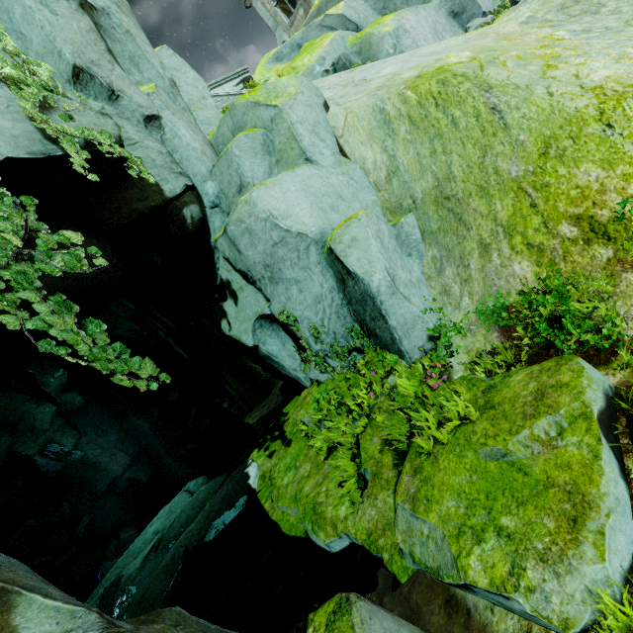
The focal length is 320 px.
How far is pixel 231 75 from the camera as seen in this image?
18.7 metres

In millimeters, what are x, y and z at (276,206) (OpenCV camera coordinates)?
(-754, -2076, 5957)

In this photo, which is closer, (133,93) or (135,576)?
(133,93)

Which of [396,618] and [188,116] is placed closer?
[396,618]

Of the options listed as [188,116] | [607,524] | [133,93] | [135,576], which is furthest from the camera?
[135,576]

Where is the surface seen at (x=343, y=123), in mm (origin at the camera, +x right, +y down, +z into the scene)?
(568, -4040, 6613)

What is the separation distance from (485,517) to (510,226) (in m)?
4.21

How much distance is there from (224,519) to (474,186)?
394 inches

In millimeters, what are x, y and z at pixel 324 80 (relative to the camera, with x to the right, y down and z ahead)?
(241, -6772, 9086)

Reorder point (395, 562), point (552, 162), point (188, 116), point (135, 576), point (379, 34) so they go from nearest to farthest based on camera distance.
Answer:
1. point (395, 562)
2. point (552, 162)
3. point (188, 116)
4. point (135, 576)
5. point (379, 34)

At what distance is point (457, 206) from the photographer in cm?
556

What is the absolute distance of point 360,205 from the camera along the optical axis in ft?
21.2

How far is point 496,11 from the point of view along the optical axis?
44.9 feet

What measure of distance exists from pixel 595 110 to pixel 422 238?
2898 millimetres

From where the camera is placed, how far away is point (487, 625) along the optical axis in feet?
8.38

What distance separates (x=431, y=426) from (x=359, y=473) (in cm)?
172

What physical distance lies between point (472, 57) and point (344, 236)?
391 cm

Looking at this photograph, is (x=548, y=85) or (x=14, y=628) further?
(x=548, y=85)

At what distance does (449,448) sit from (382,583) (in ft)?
6.86

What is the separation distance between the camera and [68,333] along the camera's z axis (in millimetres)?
3029

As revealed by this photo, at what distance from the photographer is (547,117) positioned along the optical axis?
4.75 meters

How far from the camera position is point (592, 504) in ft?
7.83

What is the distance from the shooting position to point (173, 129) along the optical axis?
656 centimetres
